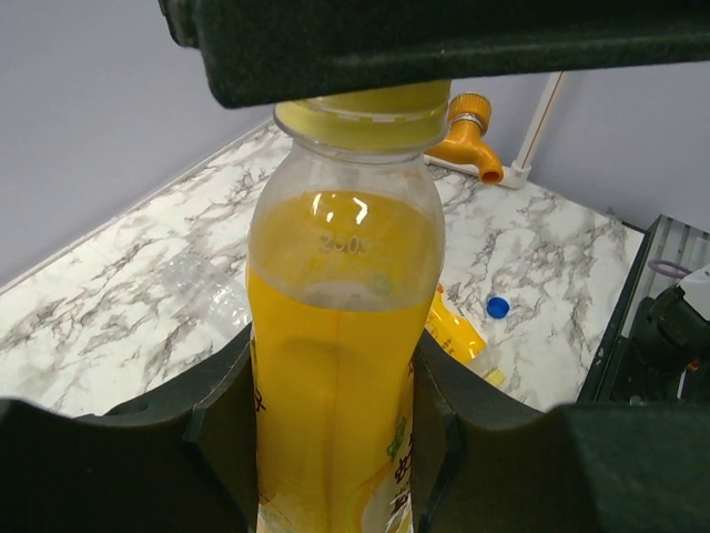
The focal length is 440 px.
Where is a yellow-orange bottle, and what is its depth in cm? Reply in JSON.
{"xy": [346, 235], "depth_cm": 7.9}
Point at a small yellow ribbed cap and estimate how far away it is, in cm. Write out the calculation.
Position in the image: (391, 119)
Edges: (290, 133), (445, 112)
Apparent span = sqrt((445 - 290)^2 + (133 - 112)^2) = 156 px
Real span: about 2.7 cm
Depth = focal length * real span / apparent span = 440 * 2.7 / 156 = 7.6 cm
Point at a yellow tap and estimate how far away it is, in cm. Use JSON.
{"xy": [462, 147], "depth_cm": 36.5}
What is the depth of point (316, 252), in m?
0.081
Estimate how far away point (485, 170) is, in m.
0.357
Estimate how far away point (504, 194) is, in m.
0.788
